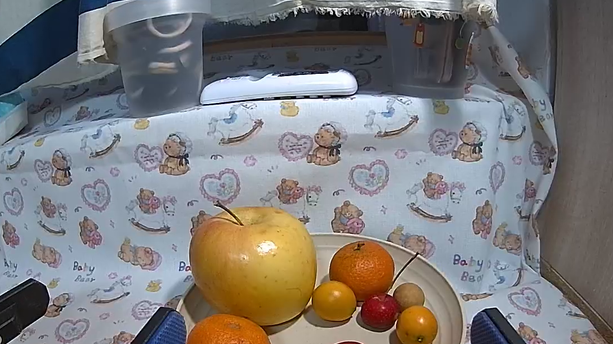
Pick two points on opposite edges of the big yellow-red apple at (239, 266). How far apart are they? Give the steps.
True size ≈ 8.3 cm
Edge pixels: (190, 266), (316, 266)
Size in pixels = 316 - 190 = 126 px
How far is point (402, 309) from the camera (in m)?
0.231
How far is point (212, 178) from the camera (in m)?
0.287
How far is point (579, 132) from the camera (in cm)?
24.7
